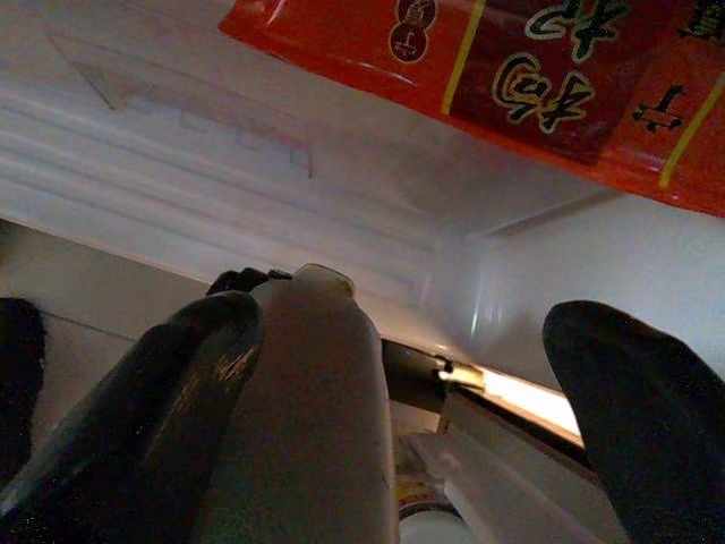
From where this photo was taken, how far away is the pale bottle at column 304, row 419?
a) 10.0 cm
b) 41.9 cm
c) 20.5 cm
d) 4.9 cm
a) 10.0 cm
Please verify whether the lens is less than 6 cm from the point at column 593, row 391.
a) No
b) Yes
a) No
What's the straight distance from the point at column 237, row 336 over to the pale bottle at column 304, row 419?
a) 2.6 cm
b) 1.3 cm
a) 2.6 cm
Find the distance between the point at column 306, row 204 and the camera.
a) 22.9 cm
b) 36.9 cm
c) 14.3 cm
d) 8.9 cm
b) 36.9 cm
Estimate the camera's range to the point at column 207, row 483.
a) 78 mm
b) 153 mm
a) 78 mm
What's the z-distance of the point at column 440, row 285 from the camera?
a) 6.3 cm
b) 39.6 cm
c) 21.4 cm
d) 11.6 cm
b) 39.6 cm
